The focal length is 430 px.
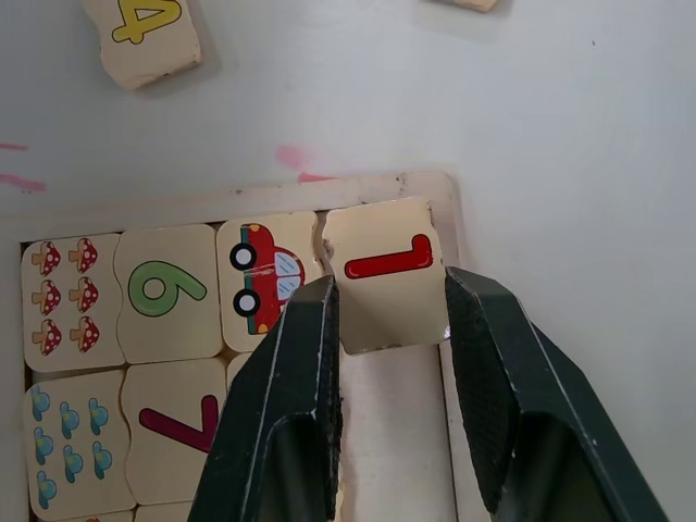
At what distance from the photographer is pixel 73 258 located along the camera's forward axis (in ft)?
0.387

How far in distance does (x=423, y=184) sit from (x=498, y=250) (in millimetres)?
28

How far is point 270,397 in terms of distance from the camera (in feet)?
0.205

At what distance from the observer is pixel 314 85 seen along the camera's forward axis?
4.87 inches

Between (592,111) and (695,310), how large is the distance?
0.062m

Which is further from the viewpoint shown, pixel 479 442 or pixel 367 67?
pixel 367 67

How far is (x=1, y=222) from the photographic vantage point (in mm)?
123

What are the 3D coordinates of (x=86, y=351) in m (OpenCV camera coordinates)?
(-0.072, 0.025, 0.115)

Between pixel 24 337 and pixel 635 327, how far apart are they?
0.168 metres

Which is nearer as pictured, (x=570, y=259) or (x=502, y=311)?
(x=502, y=311)

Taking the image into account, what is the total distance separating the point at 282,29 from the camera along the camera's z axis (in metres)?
0.125

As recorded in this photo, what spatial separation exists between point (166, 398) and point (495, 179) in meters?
0.108

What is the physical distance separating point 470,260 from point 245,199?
6.5 centimetres

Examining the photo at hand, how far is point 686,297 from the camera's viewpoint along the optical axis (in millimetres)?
114

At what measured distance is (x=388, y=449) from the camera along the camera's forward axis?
111mm

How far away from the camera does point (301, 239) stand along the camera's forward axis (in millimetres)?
115

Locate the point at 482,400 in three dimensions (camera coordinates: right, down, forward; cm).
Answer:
(2.3, 2.4, 7.3)

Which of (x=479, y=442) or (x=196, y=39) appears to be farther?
(x=196, y=39)

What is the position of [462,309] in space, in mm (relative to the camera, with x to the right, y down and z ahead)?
(23, 10, 87)

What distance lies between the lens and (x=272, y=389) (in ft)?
0.209

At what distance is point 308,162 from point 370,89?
0.092 ft
